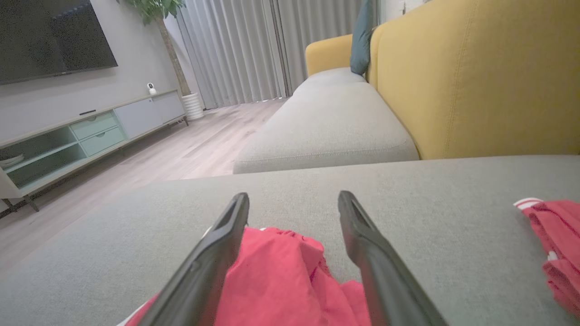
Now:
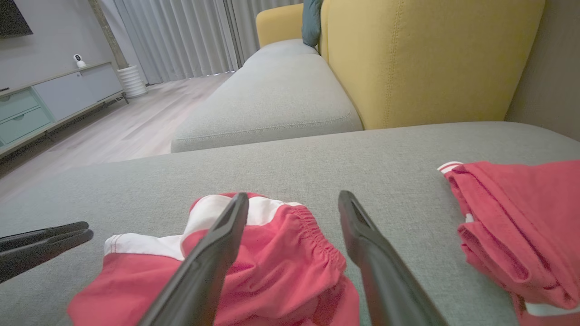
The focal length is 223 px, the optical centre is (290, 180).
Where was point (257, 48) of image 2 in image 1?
[305, 76]
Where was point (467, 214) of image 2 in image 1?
[550, 252]
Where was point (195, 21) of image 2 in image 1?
[250, 54]
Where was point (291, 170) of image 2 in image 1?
[358, 196]
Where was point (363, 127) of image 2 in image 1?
[420, 156]
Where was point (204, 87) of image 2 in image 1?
[254, 112]
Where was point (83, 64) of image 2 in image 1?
[154, 91]
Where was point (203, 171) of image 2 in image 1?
[273, 193]
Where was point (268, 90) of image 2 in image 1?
[323, 118]
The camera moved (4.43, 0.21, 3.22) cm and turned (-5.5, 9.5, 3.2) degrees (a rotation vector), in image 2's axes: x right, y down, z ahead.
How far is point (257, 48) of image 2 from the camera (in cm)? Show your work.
In image 1: (305, 76)
Lens distortion: small
With the camera's turn undone = (305, 76) rotated by (5.5, -9.5, -3.2) degrees = (261, 48)
Shift in x = 261 - 257 = 4 px, too small to triangulate
Depth by eye ~ 331.1 cm
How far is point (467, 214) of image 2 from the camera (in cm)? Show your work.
In image 1: (550, 252)
Lens distortion: too large to triangulate
Depth by eye ~ 19.4 cm
